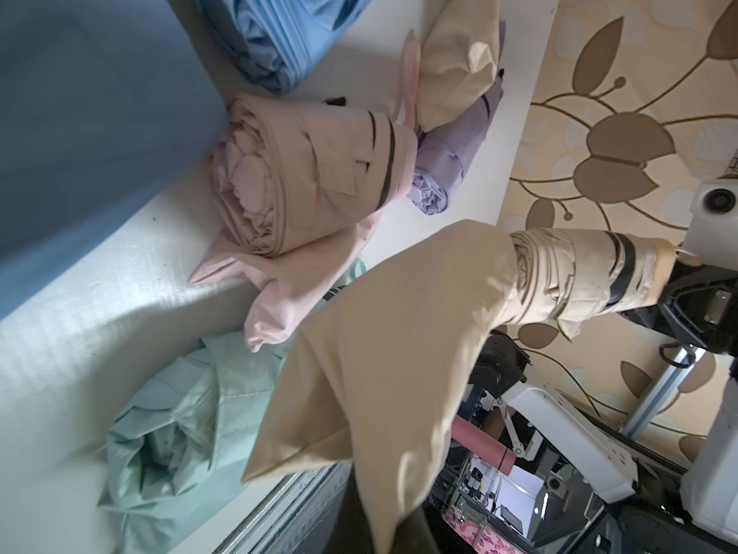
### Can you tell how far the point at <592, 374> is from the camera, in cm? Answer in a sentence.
The point at <592, 374> appears at a camera distance of 71.6 cm.

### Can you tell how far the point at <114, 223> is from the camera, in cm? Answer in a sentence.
The point at <114, 223> appears at a camera distance of 10.7 cm.

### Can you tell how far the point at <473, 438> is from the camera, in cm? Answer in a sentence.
The point at <473, 438> appears at a camera distance of 89.2 cm.

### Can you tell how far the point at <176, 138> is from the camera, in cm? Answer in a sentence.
The point at <176, 138> appears at a camera distance of 10.7 cm.

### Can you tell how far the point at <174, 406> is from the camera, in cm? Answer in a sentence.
The point at <174, 406> appears at a camera distance of 13.8 cm.

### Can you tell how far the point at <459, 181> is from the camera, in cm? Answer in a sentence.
The point at <459, 181> appears at a camera distance of 29.1 cm.

